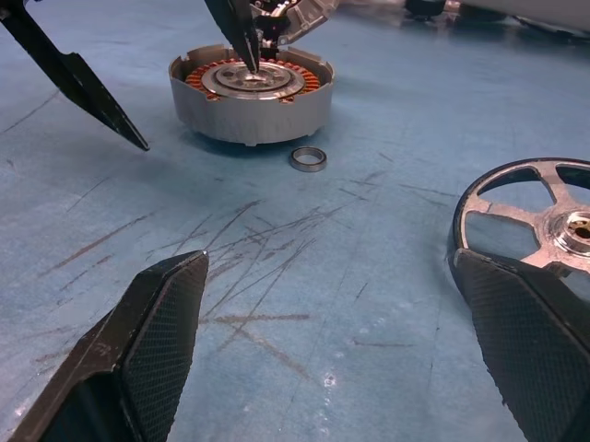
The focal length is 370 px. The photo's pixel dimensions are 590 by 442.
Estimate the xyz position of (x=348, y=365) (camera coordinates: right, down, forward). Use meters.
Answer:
(0.019, 0.048, 0.121)

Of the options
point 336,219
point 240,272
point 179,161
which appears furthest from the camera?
point 179,161

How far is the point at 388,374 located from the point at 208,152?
150 mm

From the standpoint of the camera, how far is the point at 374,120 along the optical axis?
25.5 cm

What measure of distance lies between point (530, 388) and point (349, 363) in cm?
5.9

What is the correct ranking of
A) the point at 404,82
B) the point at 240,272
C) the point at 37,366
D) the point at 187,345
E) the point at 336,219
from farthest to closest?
the point at 404,82 → the point at 336,219 → the point at 240,272 → the point at 37,366 → the point at 187,345

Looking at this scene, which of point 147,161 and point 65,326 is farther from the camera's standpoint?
point 147,161

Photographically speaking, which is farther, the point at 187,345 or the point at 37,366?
the point at 37,366

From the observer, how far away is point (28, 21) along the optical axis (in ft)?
0.507

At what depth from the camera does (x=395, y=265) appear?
15.5 cm

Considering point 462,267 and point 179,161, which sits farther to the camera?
point 179,161

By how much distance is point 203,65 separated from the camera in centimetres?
23.9

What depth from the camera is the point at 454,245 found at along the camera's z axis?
0.469ft

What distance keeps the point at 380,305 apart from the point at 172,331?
0.087 metres

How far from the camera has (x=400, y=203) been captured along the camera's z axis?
0.612 ft

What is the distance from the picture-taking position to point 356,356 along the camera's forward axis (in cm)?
12.3

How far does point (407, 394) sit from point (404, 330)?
0.077 feet

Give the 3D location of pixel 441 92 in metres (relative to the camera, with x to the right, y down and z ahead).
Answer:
(0.126, -0.109, 0.304)

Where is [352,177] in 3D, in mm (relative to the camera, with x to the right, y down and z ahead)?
(34, -24, 201)

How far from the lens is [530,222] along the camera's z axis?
0.138 meters

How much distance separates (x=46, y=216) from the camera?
162 millimetres

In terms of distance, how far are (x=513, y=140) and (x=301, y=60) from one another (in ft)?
0.510

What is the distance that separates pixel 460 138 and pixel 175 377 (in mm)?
235
